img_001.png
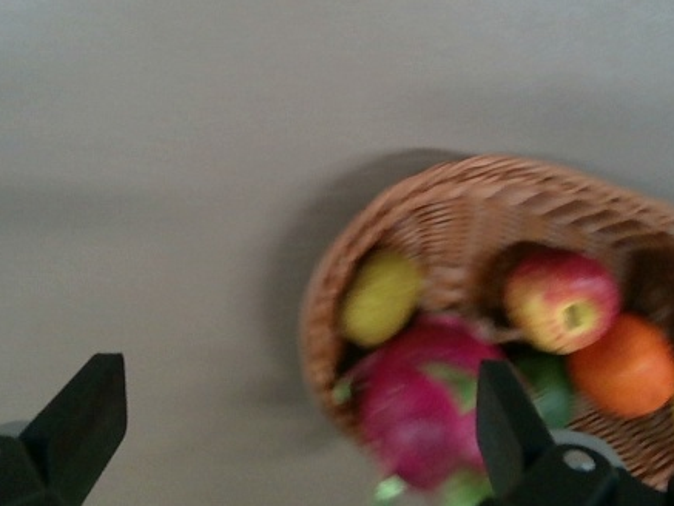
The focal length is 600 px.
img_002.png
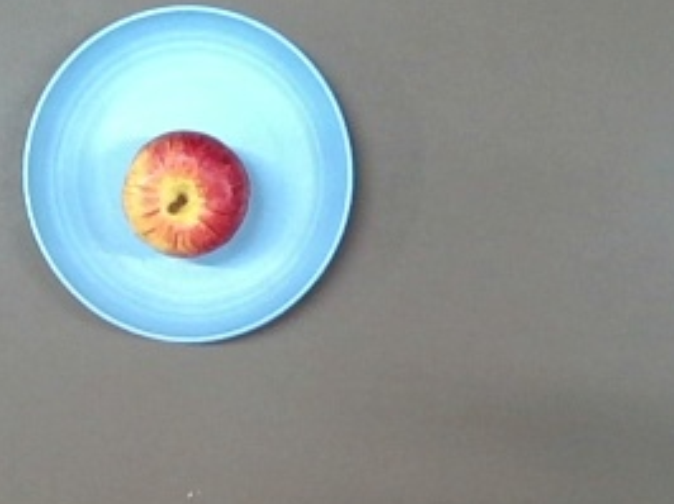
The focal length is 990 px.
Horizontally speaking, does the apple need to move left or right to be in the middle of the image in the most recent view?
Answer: Right.
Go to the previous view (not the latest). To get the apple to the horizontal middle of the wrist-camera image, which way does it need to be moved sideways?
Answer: Left.
